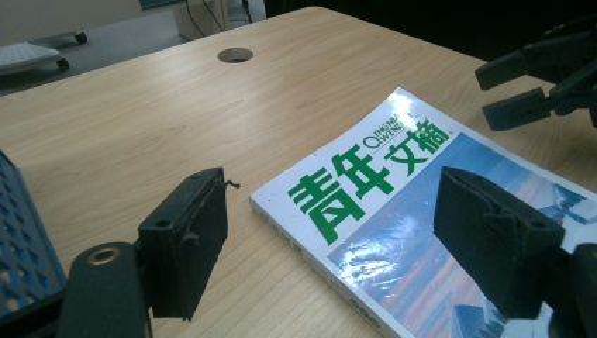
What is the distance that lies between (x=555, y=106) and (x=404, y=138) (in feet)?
0.347

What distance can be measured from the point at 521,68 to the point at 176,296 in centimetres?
34.0

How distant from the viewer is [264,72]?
15.41 inches

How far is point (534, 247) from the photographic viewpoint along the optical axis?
0.061m

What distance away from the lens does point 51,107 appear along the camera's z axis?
325 millimetres

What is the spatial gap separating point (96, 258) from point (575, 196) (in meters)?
0.293

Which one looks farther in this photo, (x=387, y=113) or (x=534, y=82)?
(x=534, y=82)

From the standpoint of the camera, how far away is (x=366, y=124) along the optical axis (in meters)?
0.277

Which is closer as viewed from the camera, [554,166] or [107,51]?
[554,166]

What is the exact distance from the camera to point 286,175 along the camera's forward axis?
233mm

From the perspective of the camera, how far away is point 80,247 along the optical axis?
8.14 inches

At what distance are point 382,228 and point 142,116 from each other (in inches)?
10.42

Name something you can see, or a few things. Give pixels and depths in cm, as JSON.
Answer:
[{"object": "magazine", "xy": [394, 211], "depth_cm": 21.1}]

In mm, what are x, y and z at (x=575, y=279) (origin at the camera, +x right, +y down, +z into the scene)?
(50, 20, 54)

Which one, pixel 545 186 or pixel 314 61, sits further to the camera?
pixel 314 61

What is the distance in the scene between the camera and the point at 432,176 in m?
0.236

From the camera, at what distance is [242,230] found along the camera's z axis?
21.9 cm

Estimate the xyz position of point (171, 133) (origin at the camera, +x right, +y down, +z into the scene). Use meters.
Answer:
(-0.125, -0.035, 0.298)
